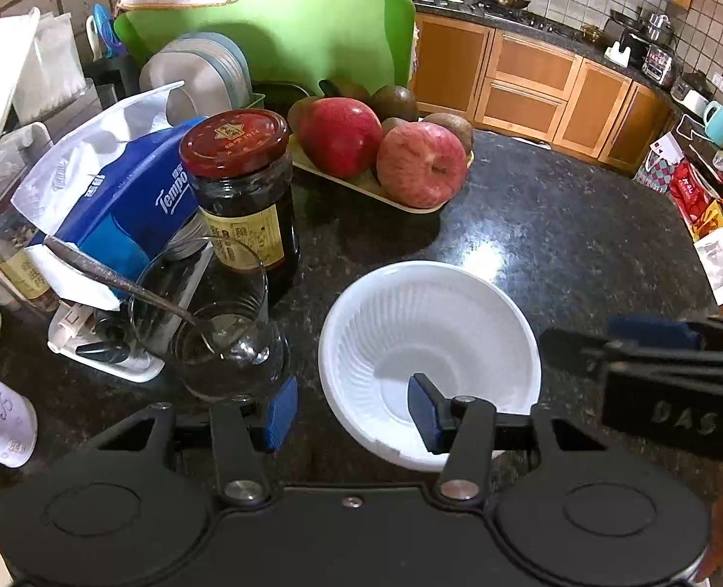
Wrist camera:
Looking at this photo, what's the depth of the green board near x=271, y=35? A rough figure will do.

~36cm

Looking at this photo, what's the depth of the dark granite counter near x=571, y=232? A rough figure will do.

~34cm

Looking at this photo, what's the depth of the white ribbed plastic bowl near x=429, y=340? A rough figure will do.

~25cm

